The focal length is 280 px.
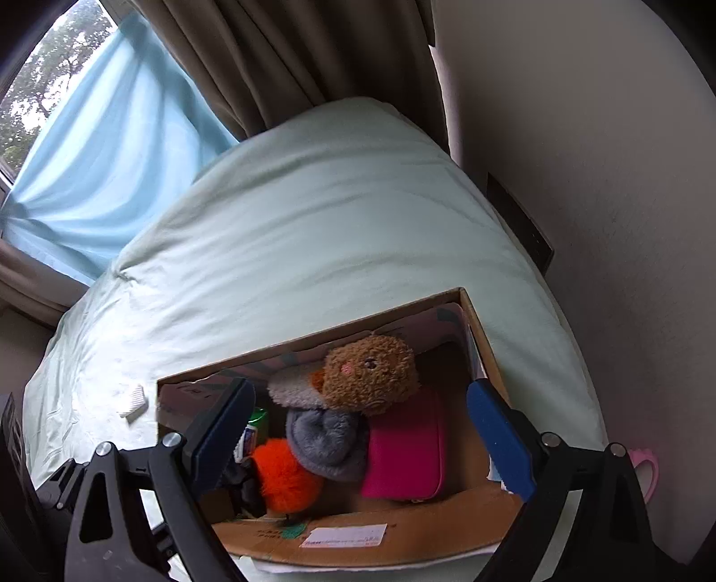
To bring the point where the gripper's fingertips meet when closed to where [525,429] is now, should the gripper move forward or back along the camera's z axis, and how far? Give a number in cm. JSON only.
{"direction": "back", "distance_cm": 5.9}

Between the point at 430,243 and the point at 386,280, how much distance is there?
0.07 meters

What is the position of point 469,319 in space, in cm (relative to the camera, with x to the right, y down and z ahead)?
(7.0, 0.9, 16.3)

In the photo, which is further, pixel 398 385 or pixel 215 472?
pixel 398 385

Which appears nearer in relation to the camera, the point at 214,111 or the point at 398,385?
the point at 398,385

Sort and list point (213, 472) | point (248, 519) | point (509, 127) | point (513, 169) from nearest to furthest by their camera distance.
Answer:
point (213, 472) < point (248, 519) < point (509, 127) < point (513, 169)

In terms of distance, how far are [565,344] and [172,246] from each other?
0.68 metres

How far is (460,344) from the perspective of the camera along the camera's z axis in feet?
0.75

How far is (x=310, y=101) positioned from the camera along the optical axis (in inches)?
19.78

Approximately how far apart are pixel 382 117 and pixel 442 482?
0.53 meters

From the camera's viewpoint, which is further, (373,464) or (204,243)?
(204,243)

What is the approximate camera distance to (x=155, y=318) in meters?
0.42

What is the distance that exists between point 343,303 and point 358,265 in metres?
0.05

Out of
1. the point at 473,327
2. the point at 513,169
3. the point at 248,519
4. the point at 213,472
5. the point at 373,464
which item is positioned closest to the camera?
the point at 213,472

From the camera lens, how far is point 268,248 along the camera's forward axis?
37.2 centimetres

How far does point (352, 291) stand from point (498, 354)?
16.6cm

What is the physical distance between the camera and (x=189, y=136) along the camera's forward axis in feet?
1.99

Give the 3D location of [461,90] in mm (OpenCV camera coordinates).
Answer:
(218, -452, 416)

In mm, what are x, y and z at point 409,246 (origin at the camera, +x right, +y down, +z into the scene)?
(57, -66, 303)

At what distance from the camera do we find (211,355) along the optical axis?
33.5 cm

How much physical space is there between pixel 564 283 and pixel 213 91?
2.641 ft

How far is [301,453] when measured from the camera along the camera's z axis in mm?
185

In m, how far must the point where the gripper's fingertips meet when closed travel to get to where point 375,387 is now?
0.04

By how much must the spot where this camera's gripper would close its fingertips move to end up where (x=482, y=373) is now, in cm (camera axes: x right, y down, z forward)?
(7.8, 0.7, 2.9)

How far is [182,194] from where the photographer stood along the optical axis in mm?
481

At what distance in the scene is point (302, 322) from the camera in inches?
12.06

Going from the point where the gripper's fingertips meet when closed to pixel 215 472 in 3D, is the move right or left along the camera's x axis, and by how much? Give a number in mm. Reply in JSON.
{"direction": "left", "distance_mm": 49}
